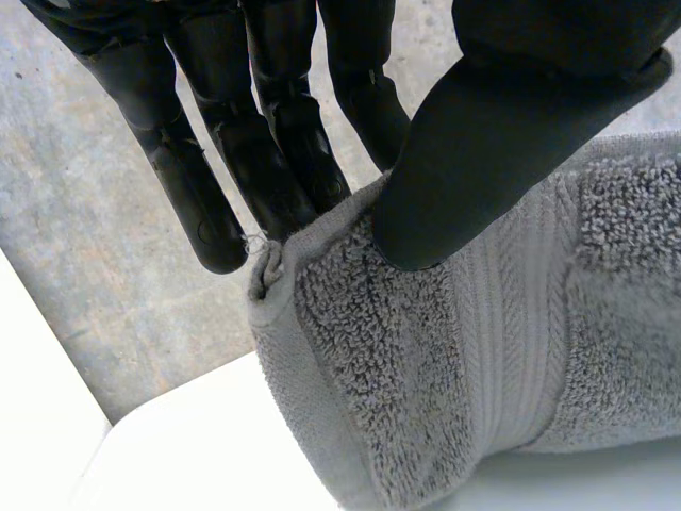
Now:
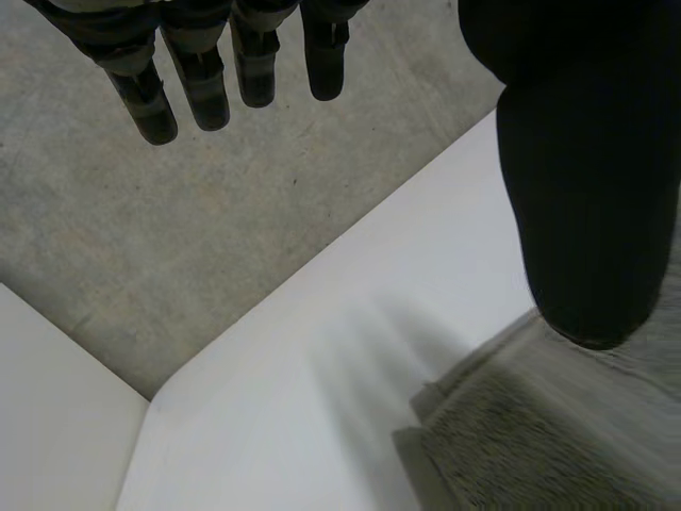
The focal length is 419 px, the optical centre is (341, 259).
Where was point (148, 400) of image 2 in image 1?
[111, 424]
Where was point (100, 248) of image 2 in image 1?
[117, 273]
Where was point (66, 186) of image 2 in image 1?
[107, 214]
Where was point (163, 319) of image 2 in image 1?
[150, 350]
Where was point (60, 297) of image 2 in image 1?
[66, 307]
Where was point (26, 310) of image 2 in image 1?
[33, 311]
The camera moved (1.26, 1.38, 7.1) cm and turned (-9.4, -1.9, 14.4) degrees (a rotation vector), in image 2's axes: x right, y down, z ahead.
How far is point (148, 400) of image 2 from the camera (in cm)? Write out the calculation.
Match in image 1: (111, 424)
Lens distortion: small
Corrected for the turn = (111, 424) rotated by (9.4, 1.9, -14.4) degrees = (177, 393)
Parallax in x = 177 - 148 = 29 px
Pixels from centre = 177 - 341 = -164 px
Depth = (focal length * move right - pixels from centre * move ahead) / parallax = (419 * 1.26 - (-164) * 7.1) / 29 = (527.94 - (-1164.4)) / 29 = 1692.34 / 29 = 58.4 cm
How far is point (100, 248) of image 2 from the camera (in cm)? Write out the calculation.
Match in image 1: (117, 273)
Lens distortion: small
Corrected for the turn = (117, 273) rotated by (9.4, 1.9, -14.4) degrees = (137, 258)
Parallax in x = 137 - 100 = 37 px
Pixels from centre = 137 - 341 = -204 px
Depth = (focal length * move right - pixels from centre * move ahead) / parallax = (419 * 1.26 - (-204) * 7.1) / 37 = (527.94 - (-1448.4)) / 37 = 1976.34 / 37 = 53.4 cm
